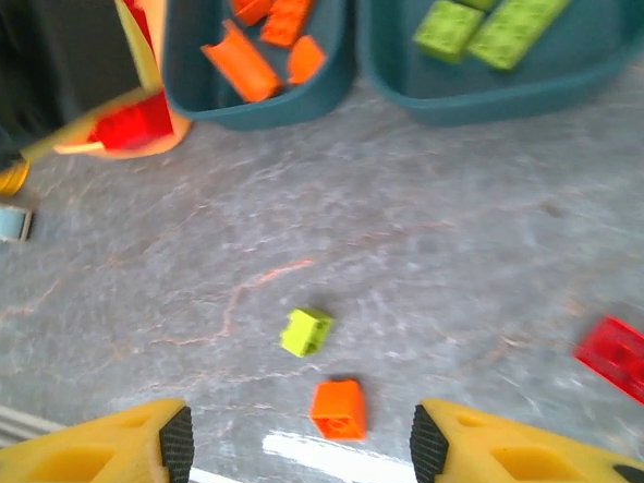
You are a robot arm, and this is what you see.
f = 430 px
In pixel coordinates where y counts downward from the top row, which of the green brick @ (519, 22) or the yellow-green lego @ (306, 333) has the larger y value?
the yellow-green lego
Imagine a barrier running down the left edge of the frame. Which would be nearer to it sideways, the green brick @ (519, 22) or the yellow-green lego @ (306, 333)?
the yellow-green lego
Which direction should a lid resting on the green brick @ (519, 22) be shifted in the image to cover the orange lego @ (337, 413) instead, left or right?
left
